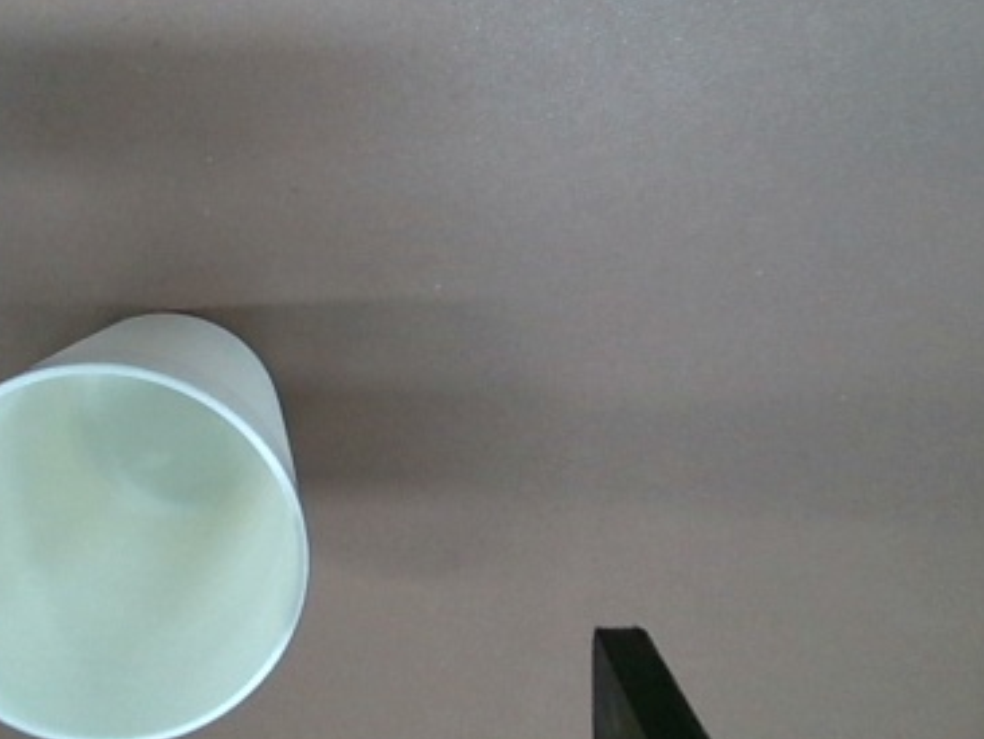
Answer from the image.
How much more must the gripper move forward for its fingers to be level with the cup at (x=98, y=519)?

About 3.6 inches, forward only.

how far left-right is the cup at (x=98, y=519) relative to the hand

For the cup at (x=98, y=519): 2.0 inches left.

